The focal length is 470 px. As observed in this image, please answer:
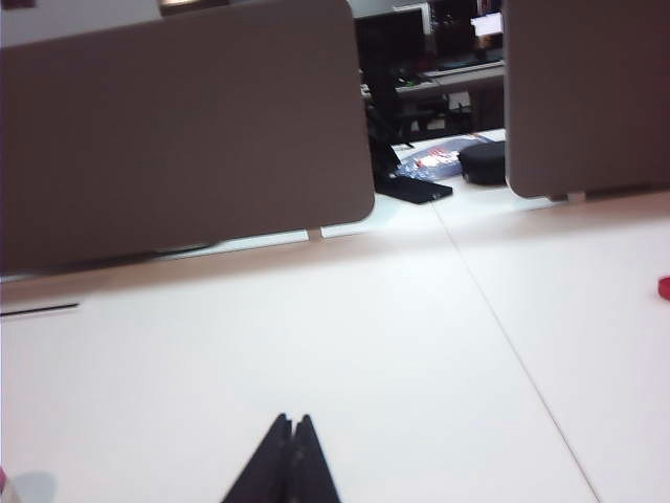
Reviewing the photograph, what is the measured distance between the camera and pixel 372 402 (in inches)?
14.89

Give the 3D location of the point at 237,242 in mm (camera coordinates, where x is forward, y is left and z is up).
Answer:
(803, 175, 13)

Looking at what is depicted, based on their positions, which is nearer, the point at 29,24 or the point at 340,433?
the point at 340,433

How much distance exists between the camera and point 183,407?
0.412 metres

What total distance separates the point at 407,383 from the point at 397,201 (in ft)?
1.716

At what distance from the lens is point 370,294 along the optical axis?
54.9 centimetres

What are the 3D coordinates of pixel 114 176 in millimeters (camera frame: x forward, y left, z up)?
(713, 337, 109)

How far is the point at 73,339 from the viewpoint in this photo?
0.567 m

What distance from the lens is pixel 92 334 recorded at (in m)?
0.568

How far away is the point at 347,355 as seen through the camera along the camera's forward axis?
1.454 ft

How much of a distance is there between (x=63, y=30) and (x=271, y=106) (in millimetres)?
2007

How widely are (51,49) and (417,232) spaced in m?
0.564

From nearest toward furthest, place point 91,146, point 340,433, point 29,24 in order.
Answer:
point 340,433 < point 91,146 < point 29,24

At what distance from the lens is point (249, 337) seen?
1.648 ft

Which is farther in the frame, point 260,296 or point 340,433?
point 260,296

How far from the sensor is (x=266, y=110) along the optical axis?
665 mm

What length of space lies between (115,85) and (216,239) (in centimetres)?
25.6

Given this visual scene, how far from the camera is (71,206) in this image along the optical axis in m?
0.736

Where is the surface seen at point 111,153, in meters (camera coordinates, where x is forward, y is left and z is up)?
(0.698, 0.335, 0.141)

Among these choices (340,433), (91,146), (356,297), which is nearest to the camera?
(340,433)

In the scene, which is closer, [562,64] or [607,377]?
[607,377]

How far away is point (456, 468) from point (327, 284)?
0.317 m

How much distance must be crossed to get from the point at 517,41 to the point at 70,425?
2.173ft
